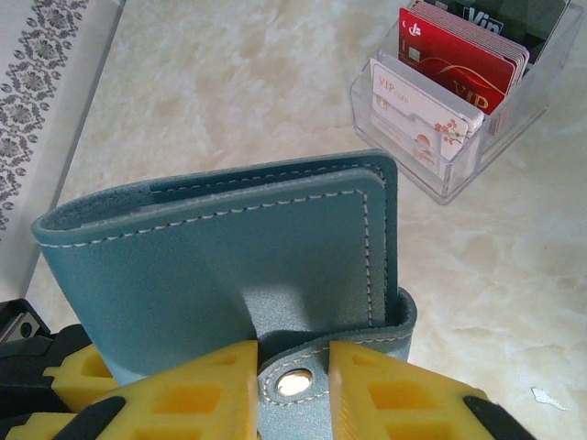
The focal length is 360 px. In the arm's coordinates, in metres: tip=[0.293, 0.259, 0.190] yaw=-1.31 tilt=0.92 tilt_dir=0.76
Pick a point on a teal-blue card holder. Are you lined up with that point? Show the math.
Teal-blue card holder: at (229, 257)
Spot straight below the gripper: (296, 360)
Gap right in the picture: about 0.003 m
Gap up in the picture: about 0.021 m
Picture right, in the arm's axes = (cos(yaw), sin(yaw)) = (cos(-1.31), sin(-1.31)) = (0.258, -0.966)
Picture up, in the arm's axes = (-sin(yaw), cos(yaw)) = (0.966, 0.258)
Move = gap right * picture right + gap up * picture up = 0.003 * (0.258, -0.966) + 0.021 * (0.966, 0.258) = (0.021, 0.003) m
Target = tip + move = (0.293, 0.259) + (0.021, 0.003) = (0.314, 0.262) m
Distance to move = sqrt(0.021^2 + 0.003^2) = 0.021 m
Lined up (within 0.02 m)? 0.021 >= 0.02, so no
